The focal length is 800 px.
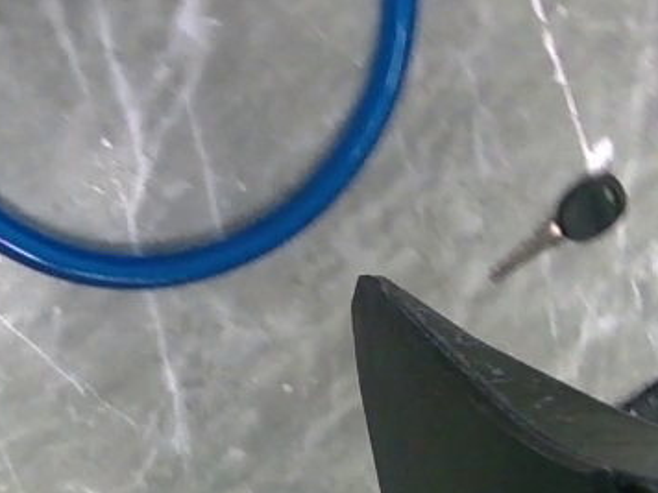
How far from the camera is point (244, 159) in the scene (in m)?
0.273

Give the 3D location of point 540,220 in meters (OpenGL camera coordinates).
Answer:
(0.083, 0.011, -0.337)

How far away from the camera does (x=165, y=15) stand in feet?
0.790

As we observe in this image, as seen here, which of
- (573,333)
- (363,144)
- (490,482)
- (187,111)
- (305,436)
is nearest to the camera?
(490,482)

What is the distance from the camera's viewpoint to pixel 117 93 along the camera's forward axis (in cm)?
24.5

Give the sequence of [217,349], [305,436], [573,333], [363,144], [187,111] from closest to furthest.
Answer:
[187,111] < [363,144] < [217,349] < [305,436] < [573,333]

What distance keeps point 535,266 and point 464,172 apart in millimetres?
59

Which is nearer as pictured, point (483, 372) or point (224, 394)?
point (483, 372)

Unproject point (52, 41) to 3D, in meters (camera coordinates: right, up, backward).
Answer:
(-0.084, 0.062, -0.230)

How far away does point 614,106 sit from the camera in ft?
1.079

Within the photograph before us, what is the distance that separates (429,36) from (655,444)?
0.728 feet

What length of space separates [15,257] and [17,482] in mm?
97

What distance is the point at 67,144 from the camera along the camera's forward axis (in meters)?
0.244

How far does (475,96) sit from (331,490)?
17.6cm

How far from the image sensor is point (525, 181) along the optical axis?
1.070 feet

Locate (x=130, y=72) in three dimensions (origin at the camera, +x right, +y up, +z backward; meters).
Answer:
(-0.063, 0.055, -0.244)

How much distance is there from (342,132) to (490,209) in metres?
0.075

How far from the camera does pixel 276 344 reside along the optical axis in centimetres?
31.0

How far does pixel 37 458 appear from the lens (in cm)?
28.8

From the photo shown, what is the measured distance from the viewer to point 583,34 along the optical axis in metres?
0.308

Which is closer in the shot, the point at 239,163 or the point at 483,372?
the point at 483,372

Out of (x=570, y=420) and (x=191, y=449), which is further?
(x=191, y=449)

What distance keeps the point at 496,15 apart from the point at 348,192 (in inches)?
3.20
